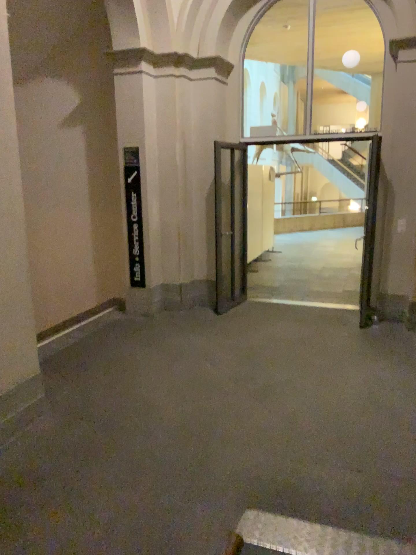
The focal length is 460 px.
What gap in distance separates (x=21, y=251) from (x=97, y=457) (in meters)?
1.45

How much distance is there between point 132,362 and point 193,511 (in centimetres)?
212

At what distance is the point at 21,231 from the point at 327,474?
2498mm

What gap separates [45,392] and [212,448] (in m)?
1.56

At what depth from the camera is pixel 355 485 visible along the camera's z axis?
2645mm

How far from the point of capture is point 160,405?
3.57 meters

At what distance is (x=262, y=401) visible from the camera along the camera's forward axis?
3637mm

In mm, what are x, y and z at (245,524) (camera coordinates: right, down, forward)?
(181, 1251, 2328)

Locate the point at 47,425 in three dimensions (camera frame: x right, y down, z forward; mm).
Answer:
(-1148, 1061, 3295)

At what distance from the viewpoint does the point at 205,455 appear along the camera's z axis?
2939 mm

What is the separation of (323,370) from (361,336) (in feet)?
3.46

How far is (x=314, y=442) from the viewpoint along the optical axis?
307 cm

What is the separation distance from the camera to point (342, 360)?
439 cm

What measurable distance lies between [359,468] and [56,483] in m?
1.81

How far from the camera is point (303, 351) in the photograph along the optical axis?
4.63 m

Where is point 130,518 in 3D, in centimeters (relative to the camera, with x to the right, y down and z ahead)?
(-41, 126, 241)

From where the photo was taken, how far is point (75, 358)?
14.9ft

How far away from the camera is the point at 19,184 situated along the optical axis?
3139 millimetres
